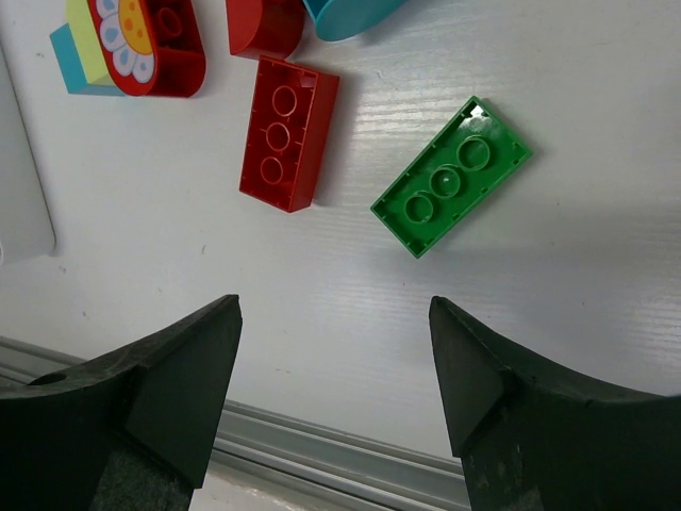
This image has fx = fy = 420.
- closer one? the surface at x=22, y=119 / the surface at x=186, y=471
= surface at x=186, y=471
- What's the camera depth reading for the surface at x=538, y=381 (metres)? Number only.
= 0.074
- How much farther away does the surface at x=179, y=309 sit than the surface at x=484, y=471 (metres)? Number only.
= 0.197
